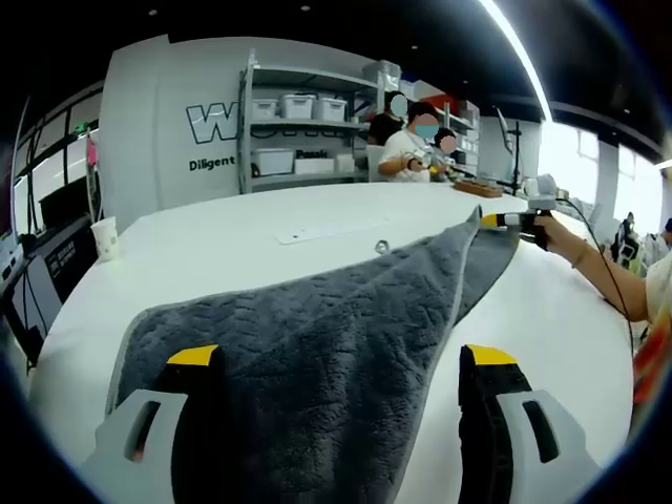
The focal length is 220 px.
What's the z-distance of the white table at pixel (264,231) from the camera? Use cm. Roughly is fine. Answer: 43 cm from the camera.
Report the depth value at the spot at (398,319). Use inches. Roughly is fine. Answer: Around 7 in.
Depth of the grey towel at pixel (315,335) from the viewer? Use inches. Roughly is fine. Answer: 6 in, roughly.
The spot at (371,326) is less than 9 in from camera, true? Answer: yes
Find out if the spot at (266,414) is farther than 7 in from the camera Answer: no
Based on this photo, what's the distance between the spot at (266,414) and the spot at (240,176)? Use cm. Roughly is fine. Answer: Close to 254 cm.
